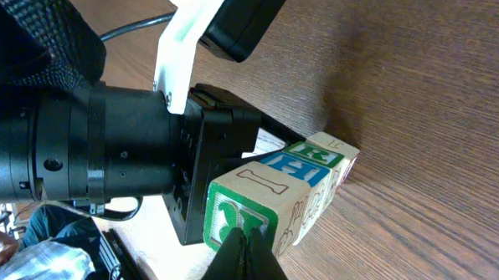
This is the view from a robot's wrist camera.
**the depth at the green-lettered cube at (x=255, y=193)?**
I'd say 9.8 centimetres.

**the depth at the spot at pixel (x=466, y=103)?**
I'd say 14.7 centimetres.

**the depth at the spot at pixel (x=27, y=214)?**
I'd say 182.1 centimetres.

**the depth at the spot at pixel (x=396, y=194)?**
I'd say 17.4 centimetres.

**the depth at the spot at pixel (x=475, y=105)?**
I'd say 14.4 centimetres.

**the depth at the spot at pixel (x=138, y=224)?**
I'd say 44.3 centimetres.

